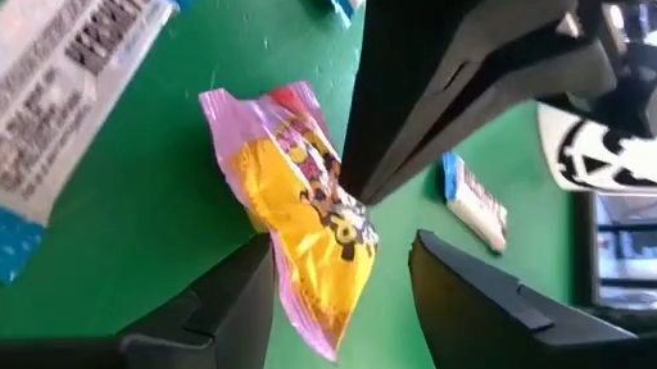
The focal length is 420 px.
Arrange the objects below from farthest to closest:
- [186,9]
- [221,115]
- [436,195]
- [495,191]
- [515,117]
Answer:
[515,117] → [495,191] → [436,195] → [186,9] → [221,115]

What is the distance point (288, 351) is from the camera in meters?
0.140

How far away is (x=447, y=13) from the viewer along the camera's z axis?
0.099m

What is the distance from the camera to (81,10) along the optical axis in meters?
0.096

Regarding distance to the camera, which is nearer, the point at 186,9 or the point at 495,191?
the point at 186,9

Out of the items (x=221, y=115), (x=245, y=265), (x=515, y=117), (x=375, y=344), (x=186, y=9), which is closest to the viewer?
(x=245, y=265)

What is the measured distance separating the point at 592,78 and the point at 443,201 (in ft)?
0.410

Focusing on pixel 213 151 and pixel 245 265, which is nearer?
pixel 245 265

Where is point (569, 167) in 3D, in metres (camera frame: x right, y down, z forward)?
(0.221, -0.016, 0.392)

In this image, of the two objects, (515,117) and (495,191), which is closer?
(495,191)

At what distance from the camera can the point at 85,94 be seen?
94 mm

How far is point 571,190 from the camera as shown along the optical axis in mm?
459

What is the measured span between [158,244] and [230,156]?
3.2 cm

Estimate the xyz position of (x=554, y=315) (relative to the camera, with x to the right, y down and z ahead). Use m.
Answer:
(0.035, 0.020, 0.066)

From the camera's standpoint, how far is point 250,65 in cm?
14.4

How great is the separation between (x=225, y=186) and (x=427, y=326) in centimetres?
7.2

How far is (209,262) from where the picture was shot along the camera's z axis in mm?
122

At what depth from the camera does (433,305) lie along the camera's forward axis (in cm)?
9.0

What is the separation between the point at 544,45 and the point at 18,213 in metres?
0.135

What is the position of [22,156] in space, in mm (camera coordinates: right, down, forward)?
(-65, -6, 84)

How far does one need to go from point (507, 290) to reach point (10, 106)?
10.4cm

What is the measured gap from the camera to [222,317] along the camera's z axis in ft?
0.202

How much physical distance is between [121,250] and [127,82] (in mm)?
45
